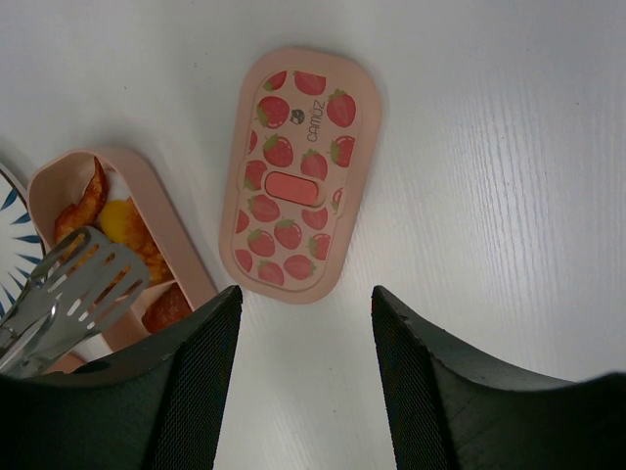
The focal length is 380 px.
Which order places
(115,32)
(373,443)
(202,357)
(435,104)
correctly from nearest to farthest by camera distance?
(202,357), (435,104), (115,32), (373,443)

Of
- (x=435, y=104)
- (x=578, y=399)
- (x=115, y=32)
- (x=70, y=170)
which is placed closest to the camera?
(x=578, y=399)

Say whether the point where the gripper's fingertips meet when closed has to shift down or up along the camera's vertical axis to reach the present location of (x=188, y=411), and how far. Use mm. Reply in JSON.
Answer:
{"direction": "down", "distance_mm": 18}

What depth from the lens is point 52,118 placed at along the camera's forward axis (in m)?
0.323

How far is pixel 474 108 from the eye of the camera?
0.249m

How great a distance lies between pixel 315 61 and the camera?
256 millimetres

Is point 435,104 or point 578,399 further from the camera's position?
point 435,104

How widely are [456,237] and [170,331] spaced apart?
0.751ft

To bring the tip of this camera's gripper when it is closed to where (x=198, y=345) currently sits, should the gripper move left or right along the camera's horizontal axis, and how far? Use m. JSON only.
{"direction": "left", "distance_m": 0.024}

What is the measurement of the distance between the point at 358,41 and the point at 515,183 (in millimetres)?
142

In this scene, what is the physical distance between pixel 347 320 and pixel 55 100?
30.6 centimetres

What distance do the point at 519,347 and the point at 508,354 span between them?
0.035ft

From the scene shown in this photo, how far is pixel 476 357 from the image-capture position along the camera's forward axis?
0.082 meters

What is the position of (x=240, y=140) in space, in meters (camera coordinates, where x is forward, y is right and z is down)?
(0.285, -0.054, -0.073)

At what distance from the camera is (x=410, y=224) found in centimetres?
28.2

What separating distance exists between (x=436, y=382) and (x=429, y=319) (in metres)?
0.240

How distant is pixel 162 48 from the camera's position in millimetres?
284

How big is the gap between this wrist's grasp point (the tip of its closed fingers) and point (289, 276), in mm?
160

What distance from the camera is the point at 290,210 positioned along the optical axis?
29.0 cm

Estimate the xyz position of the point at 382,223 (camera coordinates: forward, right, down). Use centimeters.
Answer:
(28.6, 5.2, -1.1)

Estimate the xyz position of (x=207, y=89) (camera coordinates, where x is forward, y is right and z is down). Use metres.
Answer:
(0.285, -0.079, -0.111)

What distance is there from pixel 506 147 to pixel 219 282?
245 mm

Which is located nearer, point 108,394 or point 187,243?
point 108,394

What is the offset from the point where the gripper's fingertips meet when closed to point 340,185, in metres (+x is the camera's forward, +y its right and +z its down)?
(0.127, 0.024, -0.058)

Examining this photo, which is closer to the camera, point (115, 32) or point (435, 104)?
point (435, 104)

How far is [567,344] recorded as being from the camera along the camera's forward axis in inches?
11.11

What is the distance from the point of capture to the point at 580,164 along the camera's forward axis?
0.245m
